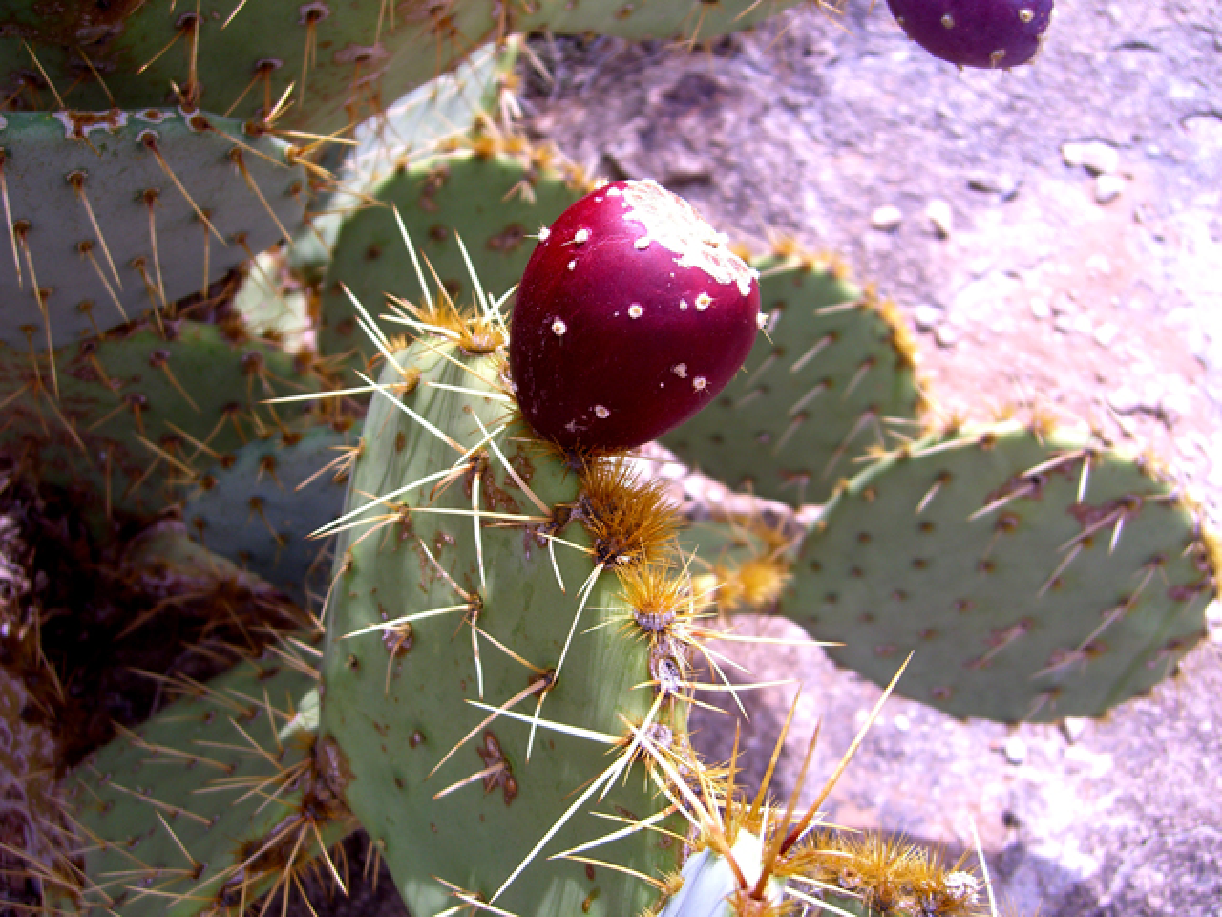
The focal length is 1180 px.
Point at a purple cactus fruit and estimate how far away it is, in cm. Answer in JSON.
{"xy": [629, 319], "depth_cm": 20.5}
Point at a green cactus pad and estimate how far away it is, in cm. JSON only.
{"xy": [1009, 575], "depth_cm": 40.1}
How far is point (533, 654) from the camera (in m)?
0.246
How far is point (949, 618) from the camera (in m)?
0.421
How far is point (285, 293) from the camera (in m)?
0.475
